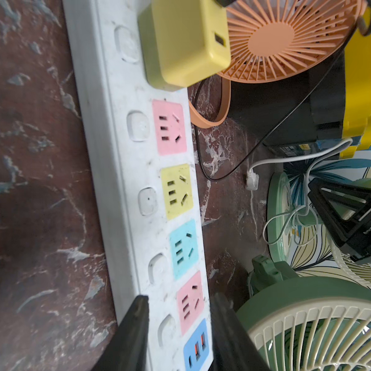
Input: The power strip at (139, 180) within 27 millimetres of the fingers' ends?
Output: no
